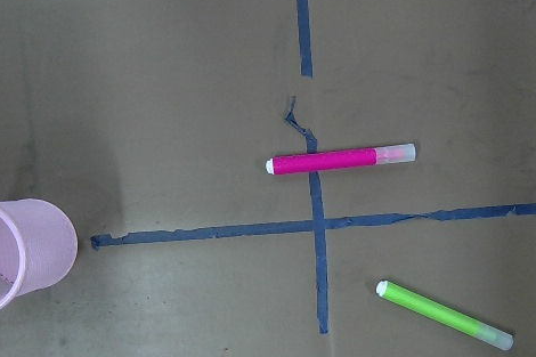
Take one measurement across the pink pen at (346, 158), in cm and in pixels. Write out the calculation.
Actual size ≈ 13.6 cm
Endpoints: (266, 167), (415, 152)
Size in pixels = √((415 − 266)² + (167 − 152)²) = 150 px
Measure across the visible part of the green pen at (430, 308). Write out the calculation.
Actual size ≈ 13.6 cm
Endpoints: (376, 285), (512, 344)
Size in pixels = √((512 − 376)² + (344 − 285)²) = 148 px
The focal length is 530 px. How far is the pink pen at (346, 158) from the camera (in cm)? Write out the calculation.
Distance = focal length × actual size ÷ size in pixels = 530 × 13.6 ÷ 150 = 48.1 cm
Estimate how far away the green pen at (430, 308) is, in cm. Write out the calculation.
Distance = focal length × actual size ÷ size in pixels = 530 × 13.6 ÷ 148 = 48.7 cm
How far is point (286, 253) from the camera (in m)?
0.486
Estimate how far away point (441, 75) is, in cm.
47.9
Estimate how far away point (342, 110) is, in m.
0.480
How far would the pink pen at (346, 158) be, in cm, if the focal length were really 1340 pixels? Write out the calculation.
Distance = focal length × actual size ÷ size in pixels = 1340 × 13.6 ÷ 150 = 121.5 cm
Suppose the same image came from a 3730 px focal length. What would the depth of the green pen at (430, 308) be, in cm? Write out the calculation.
Distance = focal length × actual size ÷ size in pixels = 3730 × 13.6 ÷ 148 = 342.8 cm
